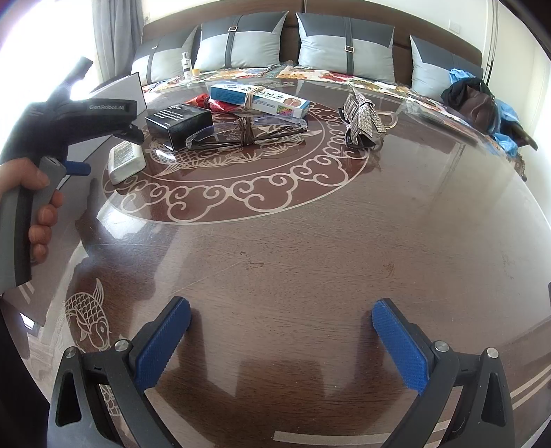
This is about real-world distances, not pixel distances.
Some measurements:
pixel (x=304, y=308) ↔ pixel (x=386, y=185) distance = 14.0 centimeters
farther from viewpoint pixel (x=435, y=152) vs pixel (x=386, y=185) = pixel (x=435, y=152)
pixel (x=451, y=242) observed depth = 13.8 centimeters
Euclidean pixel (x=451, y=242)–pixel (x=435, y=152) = 18.2 centimeters
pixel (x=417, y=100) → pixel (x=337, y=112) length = 84.8 centimeters
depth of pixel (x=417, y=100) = 74.7 centimeters
